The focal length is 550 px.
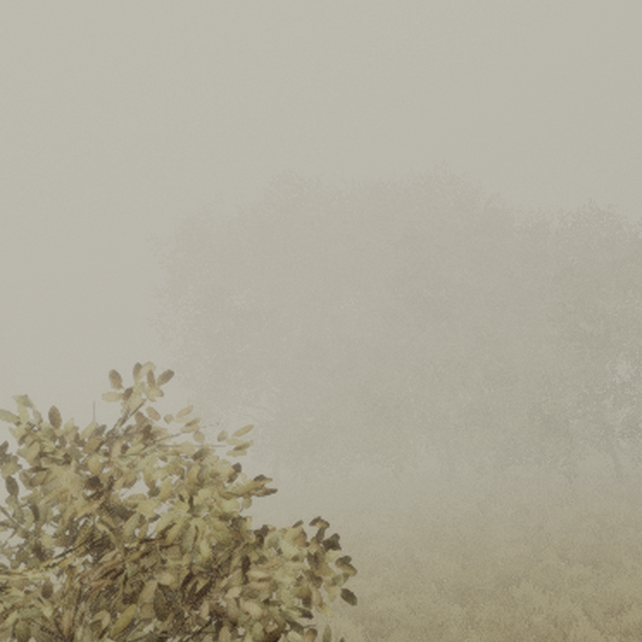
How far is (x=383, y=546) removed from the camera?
50.1 feet

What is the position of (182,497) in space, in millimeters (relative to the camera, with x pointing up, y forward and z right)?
(-1139, 4099, -892)

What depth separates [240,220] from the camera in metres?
31.9

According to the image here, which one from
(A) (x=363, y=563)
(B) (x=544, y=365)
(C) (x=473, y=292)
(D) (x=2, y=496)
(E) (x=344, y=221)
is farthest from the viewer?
(D) (x=2, y=496)

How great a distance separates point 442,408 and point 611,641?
18.2m

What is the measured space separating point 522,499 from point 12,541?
1803 cm

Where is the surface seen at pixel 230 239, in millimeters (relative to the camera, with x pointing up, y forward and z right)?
(4989, 33064, -5170)

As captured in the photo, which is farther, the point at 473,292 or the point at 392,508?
the point at 473,292

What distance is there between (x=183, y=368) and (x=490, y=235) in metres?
21.0

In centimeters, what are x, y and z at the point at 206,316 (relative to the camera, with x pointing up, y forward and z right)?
(41, 2829, -543)

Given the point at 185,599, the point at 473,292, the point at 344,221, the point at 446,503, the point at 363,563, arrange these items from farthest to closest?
the point at 344,221, the point at 473,292, the point at 446,503, the point at 363,563, the point at 185,599

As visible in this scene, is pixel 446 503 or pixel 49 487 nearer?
pixel 49 487

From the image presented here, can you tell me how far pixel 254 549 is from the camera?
4.40 meters

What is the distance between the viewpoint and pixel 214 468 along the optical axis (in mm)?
4147

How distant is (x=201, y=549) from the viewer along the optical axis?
3.88 m

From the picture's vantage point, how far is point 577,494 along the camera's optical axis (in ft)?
65.6

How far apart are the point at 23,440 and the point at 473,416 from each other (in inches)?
934

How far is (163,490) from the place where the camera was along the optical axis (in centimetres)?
420

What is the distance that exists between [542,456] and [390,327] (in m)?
10.1

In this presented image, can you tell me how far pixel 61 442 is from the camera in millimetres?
5167

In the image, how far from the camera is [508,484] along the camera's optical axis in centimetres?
2803

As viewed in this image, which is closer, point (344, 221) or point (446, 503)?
point (446, 503)

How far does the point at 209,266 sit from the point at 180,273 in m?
2.37
